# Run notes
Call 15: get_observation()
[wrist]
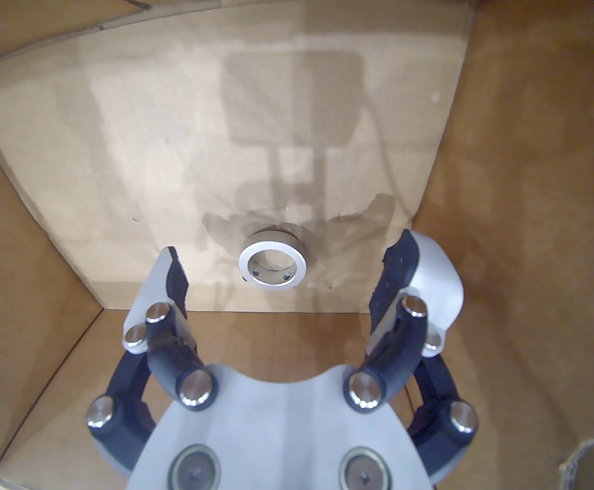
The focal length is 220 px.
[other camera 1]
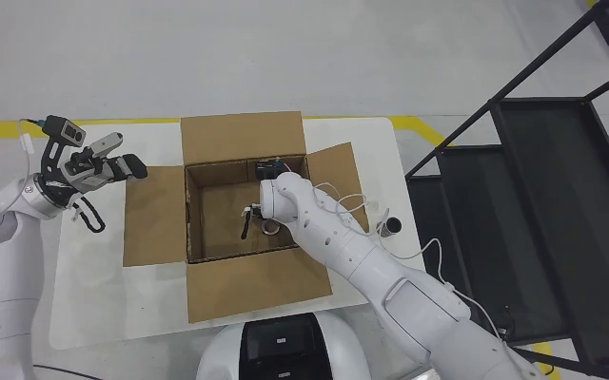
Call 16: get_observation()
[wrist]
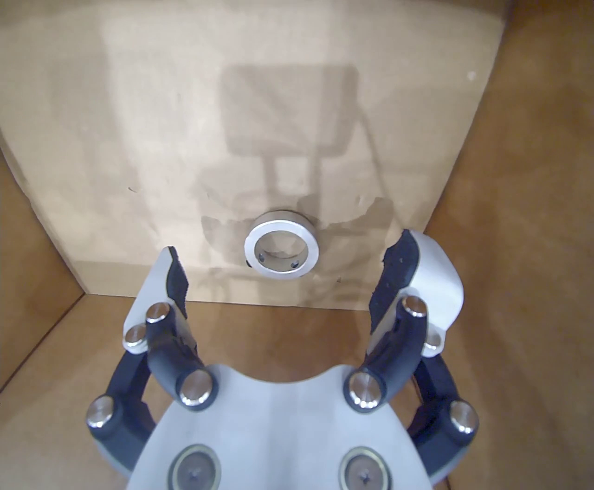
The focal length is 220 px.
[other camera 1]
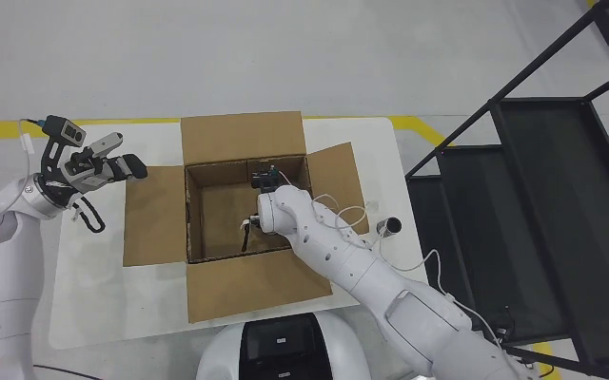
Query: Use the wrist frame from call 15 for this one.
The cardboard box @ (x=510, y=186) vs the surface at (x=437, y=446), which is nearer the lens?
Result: The surface at (x=437, y=446), by the look of it.
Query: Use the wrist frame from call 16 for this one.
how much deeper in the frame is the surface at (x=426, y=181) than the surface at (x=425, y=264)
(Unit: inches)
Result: Looks like 2 inches.
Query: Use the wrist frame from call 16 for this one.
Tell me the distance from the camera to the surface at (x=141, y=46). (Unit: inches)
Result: Approximately 4 inches.
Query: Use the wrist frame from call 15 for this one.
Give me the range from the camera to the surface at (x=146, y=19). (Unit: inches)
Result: Approximately 4 inches.
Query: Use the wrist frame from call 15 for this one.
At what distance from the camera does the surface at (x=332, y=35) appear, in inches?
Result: Roughly 4 inches from the viewpoint.
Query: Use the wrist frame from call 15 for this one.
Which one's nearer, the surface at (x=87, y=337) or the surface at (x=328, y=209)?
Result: The closer one is the surface at (x=328, y=209).
